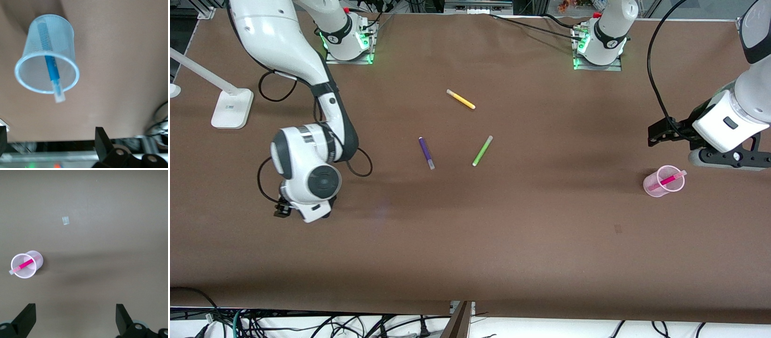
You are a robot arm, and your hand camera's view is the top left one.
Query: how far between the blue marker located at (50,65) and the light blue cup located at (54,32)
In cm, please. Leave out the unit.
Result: 4.8
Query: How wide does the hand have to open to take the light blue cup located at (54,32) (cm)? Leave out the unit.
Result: 7.6
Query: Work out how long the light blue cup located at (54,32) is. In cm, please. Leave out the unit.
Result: 12.7
